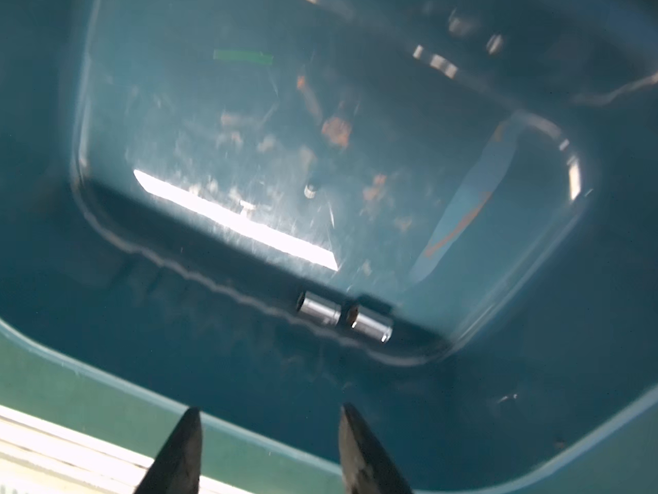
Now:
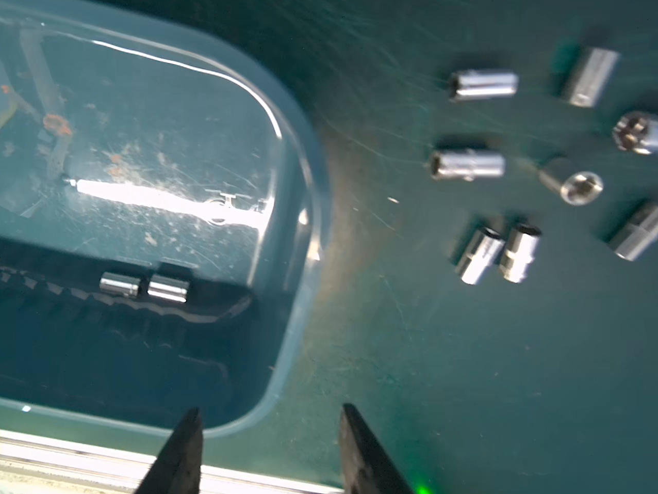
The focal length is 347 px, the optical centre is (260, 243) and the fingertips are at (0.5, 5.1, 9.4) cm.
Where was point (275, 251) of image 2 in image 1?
[516, 312]
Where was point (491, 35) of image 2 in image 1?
out of view
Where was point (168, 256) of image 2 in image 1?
[375, 288]
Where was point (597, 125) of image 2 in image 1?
out of view
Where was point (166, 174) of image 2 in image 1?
[424, 209]
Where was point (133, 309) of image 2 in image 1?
[313, 334]
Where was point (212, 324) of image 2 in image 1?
[395, 367]
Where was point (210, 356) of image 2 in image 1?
[376, 399]
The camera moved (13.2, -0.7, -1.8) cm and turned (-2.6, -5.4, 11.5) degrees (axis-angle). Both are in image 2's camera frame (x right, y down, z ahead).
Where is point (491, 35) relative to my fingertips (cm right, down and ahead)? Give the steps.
In image 1: out of view, so can't triangulate
Estimated depth ≈ 13.6 cm
Right of the camera ≈ 9.0 cm
Down from the camera ≈ -7.6 cm
From the fingertips = (right, down, depth) − fingertips = (9.0, -7.6, 13.6) − (0.5, 5.1, 9.4) = (8.5, -12.7, 4.2) cm
If I closed now, would that point be between the fingertips? no
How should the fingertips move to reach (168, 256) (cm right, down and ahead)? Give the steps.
In image 1: (375, 288)
Lens distortion: small
Without the rotation = (375, 288) rotated by (2.6, 5.4, -11.5) degrees = (417, 246)
Disparity in x = 417 − 168 = 249 px
Pixels from centre = 417 − 260 = 157 px
Depth = (focal length × move right − pixels from centre × move ahead) ÷ disparity = (347 × 13.2 − 157 × (-1.8)) ÷ 249 = (4580.4 − (-282.6)) ÷ 249 = 4863 ÷ 249 = 19.5 cm
Right of the camera = (x − centre x) × depth ÷ focal length = (168 − 260) × 19.5 ÷ 347 = -5.2 cm
Down from the camera = (y − centre y) × depth ÷ focal length = (256 − 243) × 19.5 ÷ 347 = 0.7 cm
From the fingertips = (right, down, depth) − fingertips = (-5.2, 0.7, 19.5) − (0.5, 5.1, 9.4) = (-5.7, -4.4, 10.1) cm
If I closed now, would that point be between the fingertips? no
